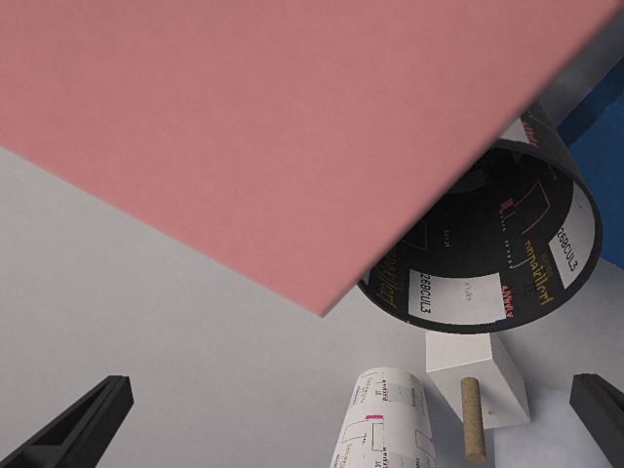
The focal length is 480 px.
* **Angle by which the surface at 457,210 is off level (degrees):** 87 degrees
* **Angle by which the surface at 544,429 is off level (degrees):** 86 degrees
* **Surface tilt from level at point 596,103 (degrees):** 90 degrees
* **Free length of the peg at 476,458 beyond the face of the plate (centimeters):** 4.5 cm
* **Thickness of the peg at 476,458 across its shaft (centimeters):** 1.0 cm
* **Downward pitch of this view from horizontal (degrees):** 50 degrees
